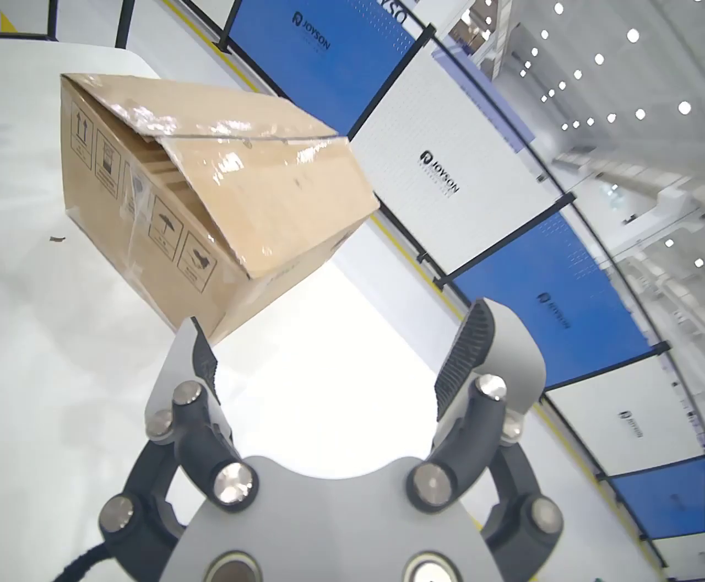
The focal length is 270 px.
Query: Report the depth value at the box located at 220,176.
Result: 222 millimetres
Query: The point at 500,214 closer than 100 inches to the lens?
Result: yes
